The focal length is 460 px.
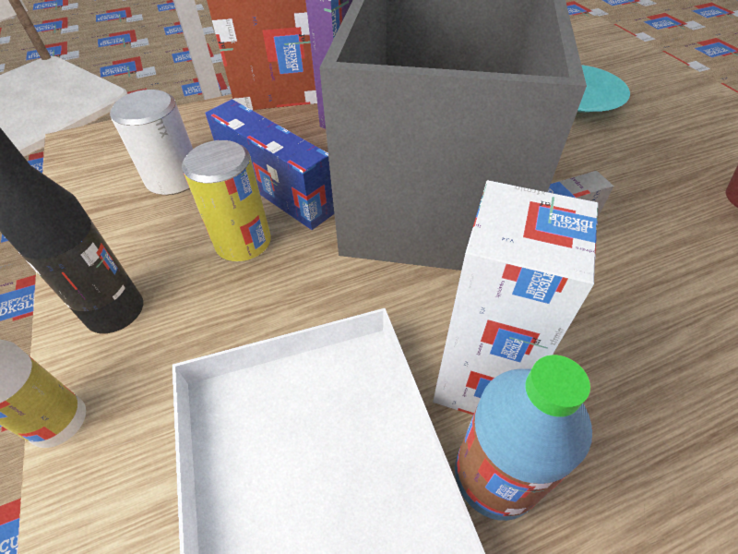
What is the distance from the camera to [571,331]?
1.502 ft

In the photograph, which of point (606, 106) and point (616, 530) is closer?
point (616, 530)

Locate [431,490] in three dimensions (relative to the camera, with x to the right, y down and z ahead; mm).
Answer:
(49, 170, 363)

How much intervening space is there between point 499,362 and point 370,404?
0.134 m

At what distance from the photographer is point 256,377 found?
42.8 centimetres

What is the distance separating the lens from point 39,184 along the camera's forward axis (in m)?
0.352

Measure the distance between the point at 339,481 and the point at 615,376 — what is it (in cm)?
27.0

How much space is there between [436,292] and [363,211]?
0.384 ft

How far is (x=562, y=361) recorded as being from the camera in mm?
249

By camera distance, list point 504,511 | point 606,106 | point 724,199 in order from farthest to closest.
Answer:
point 606,106, point 724,199, point 504,511

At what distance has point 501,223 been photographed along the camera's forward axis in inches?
10.64

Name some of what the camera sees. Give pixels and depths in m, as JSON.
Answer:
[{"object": "box", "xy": [279, 162], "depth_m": 0.509}, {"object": "bottle", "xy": [524, 438], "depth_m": 0.257}, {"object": "can", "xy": [228, 198], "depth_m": 0.448}]

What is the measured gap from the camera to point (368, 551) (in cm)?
33.7

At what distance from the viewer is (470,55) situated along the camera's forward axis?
61.1cm

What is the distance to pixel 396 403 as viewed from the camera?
410 millimetres

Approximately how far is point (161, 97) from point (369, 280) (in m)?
0.332

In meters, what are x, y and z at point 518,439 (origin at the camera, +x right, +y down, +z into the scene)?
(0.085, 0.092, 0.259)
